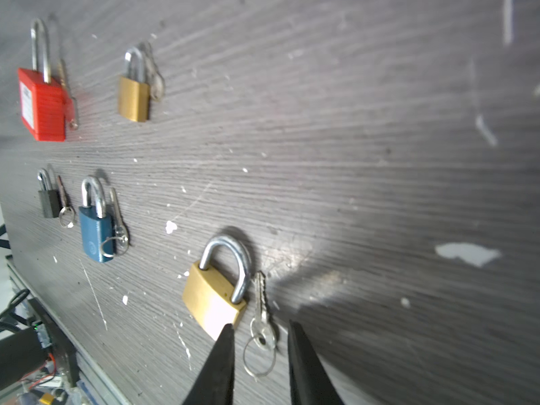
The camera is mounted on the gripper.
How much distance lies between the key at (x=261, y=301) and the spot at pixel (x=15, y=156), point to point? About 0.438 m
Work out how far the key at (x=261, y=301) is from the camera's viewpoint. About 0.108 m
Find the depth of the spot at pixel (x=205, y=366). About 0.069 m
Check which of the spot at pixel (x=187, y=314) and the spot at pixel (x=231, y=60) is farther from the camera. The spot at pixel (x=187, y=314)
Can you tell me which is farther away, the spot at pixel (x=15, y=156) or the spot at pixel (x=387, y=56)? The spot at pixel (x=15, y=156)
